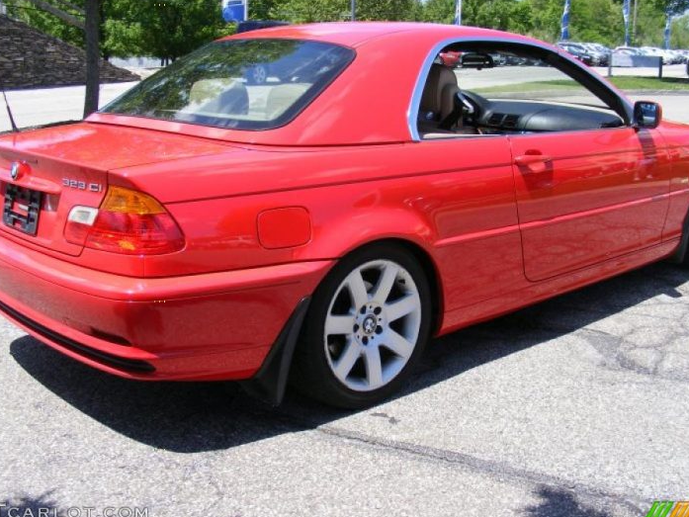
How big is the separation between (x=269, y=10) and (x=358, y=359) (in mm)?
47819

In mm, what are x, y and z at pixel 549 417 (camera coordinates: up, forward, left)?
(-682, 3411, -877)

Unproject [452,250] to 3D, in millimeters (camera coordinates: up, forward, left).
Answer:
(36, 3603, -488)

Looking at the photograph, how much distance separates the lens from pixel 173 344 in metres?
2.85

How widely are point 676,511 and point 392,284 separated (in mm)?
1399

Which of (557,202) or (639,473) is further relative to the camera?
(557,202)

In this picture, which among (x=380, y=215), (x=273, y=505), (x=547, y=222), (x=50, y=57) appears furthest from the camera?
(x=50, y=57)

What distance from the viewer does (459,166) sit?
3628 mm

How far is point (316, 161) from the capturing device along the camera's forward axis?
3.15m

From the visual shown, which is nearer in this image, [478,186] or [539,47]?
[478,186]

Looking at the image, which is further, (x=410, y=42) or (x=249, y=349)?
(x=410, y=42)

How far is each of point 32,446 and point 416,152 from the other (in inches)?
77.9

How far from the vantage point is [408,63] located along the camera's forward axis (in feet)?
12.0

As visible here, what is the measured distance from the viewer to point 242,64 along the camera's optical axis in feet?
12.5

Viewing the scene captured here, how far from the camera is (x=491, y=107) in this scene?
516 cm

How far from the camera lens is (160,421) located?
10.9 ft

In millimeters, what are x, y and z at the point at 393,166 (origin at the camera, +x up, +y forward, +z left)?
(392, 3385, -211)

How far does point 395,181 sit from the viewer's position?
337 cm

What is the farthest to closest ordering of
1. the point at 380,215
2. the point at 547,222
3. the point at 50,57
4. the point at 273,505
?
the point at 50,57
the point at 547,222
the point at 380,215
the point at 273,505

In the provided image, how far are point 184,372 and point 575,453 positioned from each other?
154 centimetres

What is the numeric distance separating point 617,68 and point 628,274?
51253mm

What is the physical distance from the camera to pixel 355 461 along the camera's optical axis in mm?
3021

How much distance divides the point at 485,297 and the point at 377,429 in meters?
0.93
